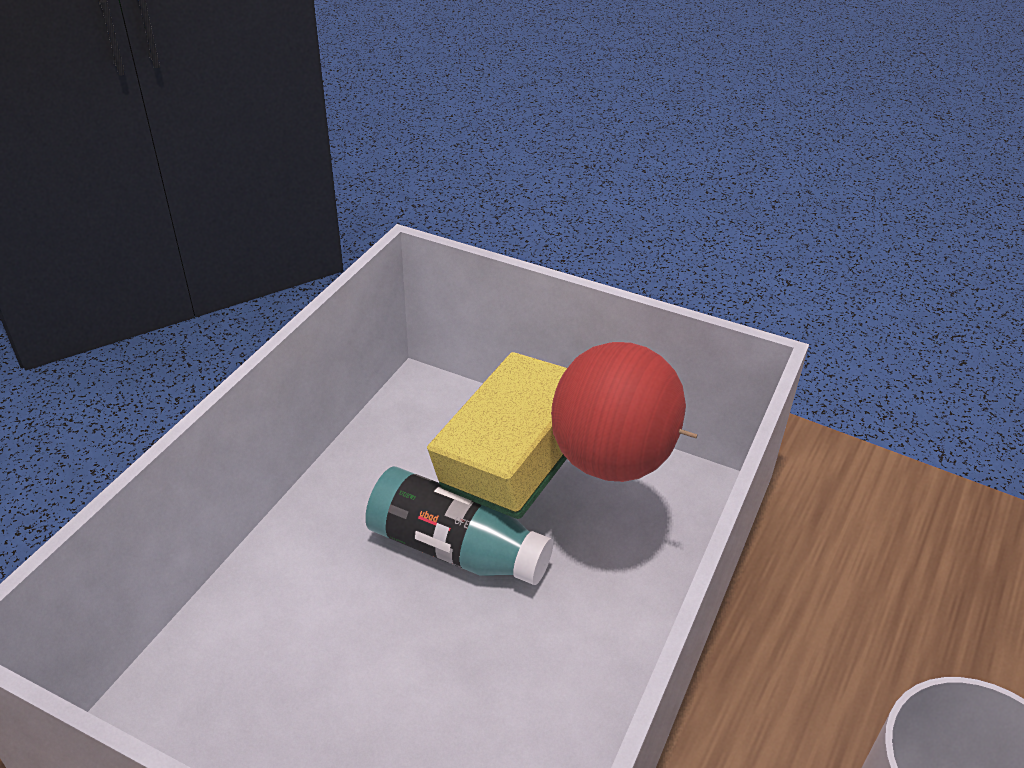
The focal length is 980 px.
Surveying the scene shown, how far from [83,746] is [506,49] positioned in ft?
9.914

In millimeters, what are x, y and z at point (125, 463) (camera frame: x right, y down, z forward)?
(-688, 142, 1744)

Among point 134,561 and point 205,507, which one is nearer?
point 134,561

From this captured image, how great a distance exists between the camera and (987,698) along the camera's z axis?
1.553ft

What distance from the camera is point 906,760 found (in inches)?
20.45

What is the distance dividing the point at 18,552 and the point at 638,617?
1.331m

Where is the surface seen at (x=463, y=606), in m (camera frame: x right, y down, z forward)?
(-0.030, 0.136, 0.600)

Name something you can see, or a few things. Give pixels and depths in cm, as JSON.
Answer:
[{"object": "bottle", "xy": [454, 528], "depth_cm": 59.5}]

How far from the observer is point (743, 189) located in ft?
8.280

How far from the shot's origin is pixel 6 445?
1771 millimetres

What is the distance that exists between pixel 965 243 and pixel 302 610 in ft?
7.183

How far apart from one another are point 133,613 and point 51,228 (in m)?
1.447

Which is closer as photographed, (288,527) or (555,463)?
(555,463)

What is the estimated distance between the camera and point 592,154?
8.688ft

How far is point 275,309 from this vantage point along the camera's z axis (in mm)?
2095

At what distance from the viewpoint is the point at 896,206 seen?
2.476m

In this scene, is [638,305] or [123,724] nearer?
[123,724]

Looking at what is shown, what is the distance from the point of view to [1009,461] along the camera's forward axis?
1.796m
